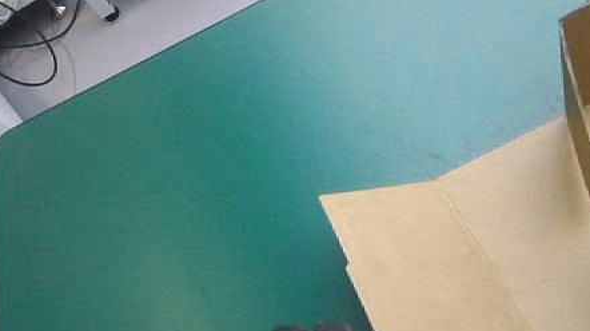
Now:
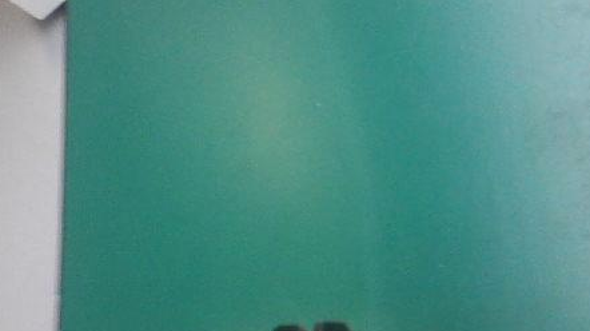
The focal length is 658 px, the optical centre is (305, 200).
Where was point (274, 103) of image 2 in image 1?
[162, 321]
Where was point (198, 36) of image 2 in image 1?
[100, 281]
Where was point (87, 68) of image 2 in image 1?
[13, 319]
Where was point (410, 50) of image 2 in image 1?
[252, 269]
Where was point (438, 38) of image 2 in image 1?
[269, 258]
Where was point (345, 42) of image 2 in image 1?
[208, 270]
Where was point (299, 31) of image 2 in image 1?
[175, 267]
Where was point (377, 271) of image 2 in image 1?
out of view
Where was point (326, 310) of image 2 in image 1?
out of view
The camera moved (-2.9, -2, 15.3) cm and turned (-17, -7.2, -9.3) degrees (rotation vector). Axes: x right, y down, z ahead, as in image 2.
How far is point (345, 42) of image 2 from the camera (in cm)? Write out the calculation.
Same point in image 1: (208, 270)
Lens distortion: small
Corrected for the turn = (208, 270) rotated by (17, 7.2, 9.3) degrees = (297, 64)
Disparity in x = 297 - 345 = -48 px
Pixels from centre = 297 - 305 = -8 px
Depth = (focal length × move right - pixels from centre × move ahead) / disparity = (658 × (-2.9) - (-8) × 15.3) / (-48) = (-1908.2 - (-122.4)) / (-48) = -1785.8 / (-48) = 37.2 cm
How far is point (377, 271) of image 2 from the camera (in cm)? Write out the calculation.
Same point in image 1: out of view, so can't triangulate
Depth ≈ 33.7 cm
